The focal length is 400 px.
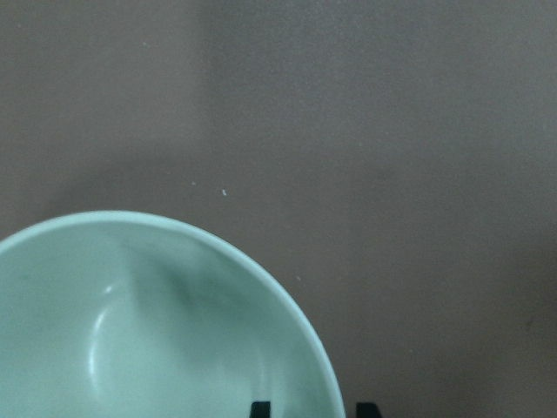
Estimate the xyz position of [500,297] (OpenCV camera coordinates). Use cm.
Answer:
(8.9, 3.6, 16.2)

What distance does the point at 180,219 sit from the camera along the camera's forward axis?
172mm

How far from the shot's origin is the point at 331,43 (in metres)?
0.167

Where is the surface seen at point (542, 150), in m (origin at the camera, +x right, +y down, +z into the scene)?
(0.106, -0.023, 0.161)

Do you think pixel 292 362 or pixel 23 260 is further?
pixel 292 362

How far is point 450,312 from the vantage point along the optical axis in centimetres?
16.4

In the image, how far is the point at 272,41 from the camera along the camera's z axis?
0.554 ft

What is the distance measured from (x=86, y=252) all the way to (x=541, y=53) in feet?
0.627

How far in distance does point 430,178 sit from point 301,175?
0.053 m

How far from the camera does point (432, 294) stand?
0.164 m

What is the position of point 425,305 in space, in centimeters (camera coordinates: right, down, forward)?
(5.9, 4.0, 16.4)

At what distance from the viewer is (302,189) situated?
0.551 feet

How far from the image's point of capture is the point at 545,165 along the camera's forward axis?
0.528 feet

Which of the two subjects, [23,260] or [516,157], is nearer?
[23,260]

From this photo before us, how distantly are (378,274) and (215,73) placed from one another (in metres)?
0.108

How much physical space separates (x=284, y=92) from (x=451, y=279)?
0.338 feet

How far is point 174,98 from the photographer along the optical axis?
17.2 cm

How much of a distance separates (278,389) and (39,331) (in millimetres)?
94

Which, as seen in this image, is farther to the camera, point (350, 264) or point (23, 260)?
point (350, 264)

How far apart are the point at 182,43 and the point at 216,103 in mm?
29

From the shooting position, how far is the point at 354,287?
167 mm
